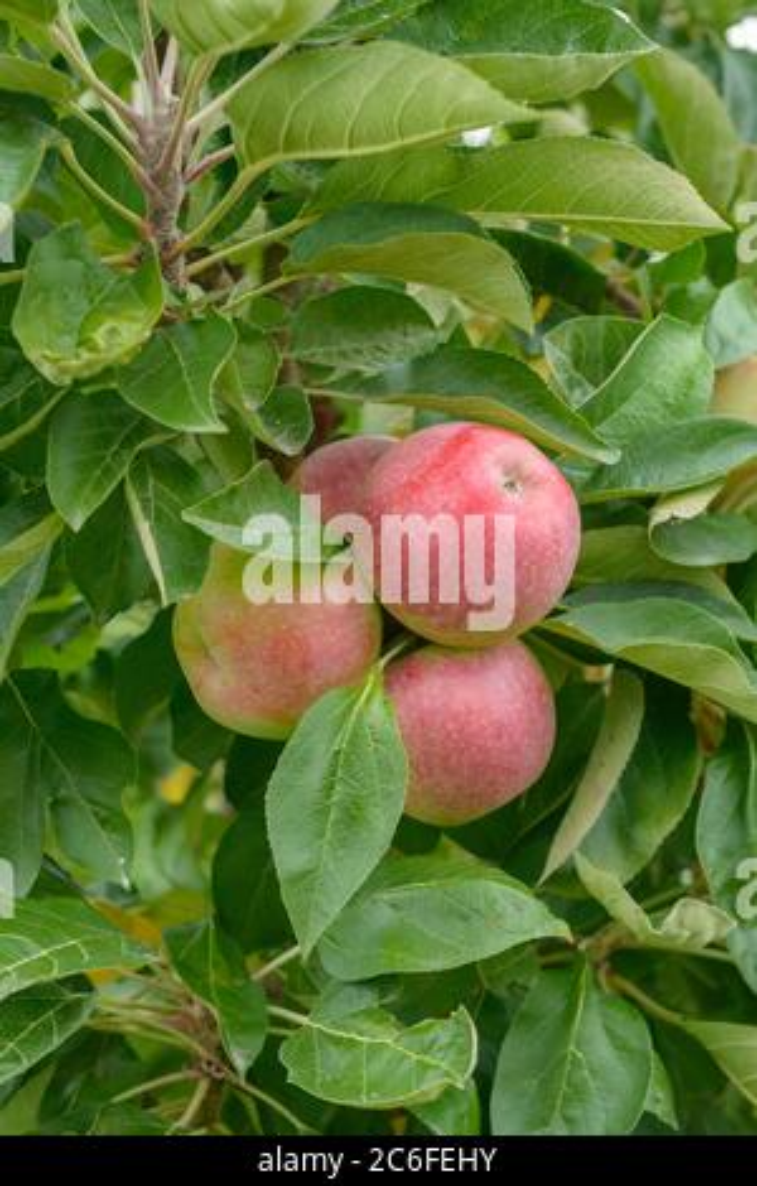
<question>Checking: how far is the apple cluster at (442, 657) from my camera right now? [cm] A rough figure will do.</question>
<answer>99cm</answer>
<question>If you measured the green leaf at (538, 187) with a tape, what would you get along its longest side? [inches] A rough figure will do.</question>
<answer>5in</answer>
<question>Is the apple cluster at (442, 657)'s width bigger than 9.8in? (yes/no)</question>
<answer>no</answer>
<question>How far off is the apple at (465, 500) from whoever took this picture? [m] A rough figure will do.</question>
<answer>0.95m</answer>
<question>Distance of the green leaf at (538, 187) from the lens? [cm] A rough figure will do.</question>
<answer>96cm</answer>
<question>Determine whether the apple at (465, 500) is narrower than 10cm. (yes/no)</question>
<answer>yes</answer>
